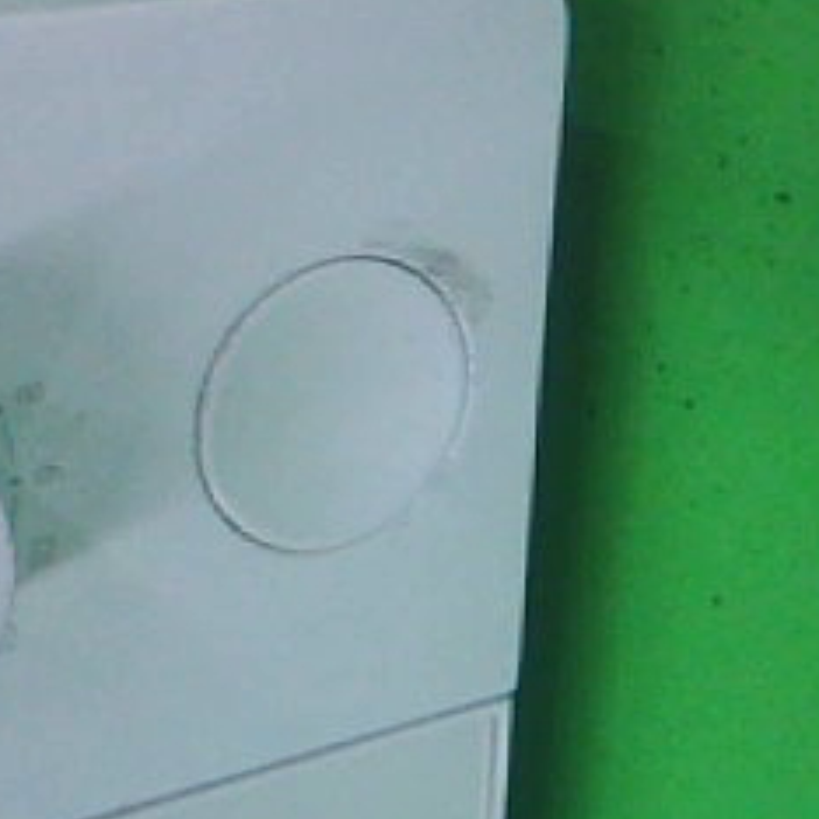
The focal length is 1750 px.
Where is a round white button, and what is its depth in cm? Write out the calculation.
Pixel: (330, 397)
Edges: (223, 512), (444, 292)
Size in the image = √((444 − 223)² + (512 − 292)²) = 312 px
Real size ≈ 3.4 cm
Distance from the camera = focal length × real size ÷ size in the image = 1750 × 3.4 ÷ 312 = 19.1 cm
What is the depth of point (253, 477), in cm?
19.2
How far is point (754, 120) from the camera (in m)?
0.188
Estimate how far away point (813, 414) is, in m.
0.187
